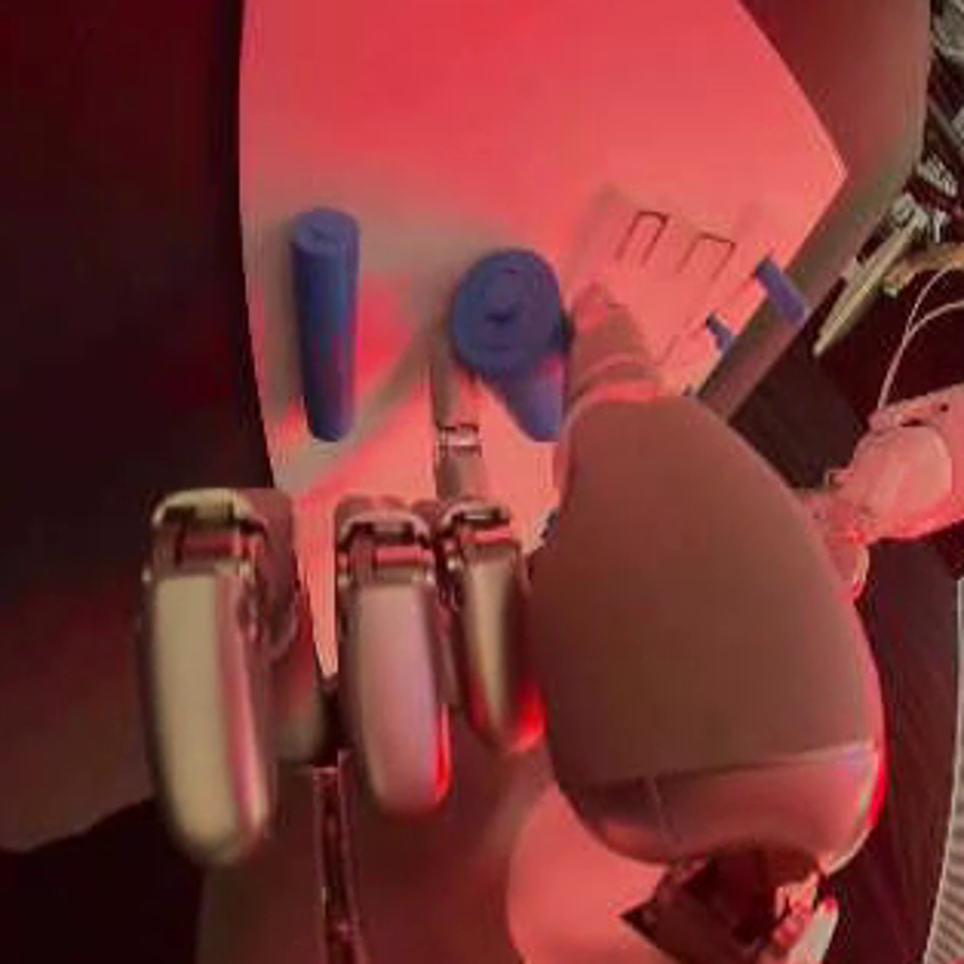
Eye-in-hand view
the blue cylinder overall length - 4.8 centimeters
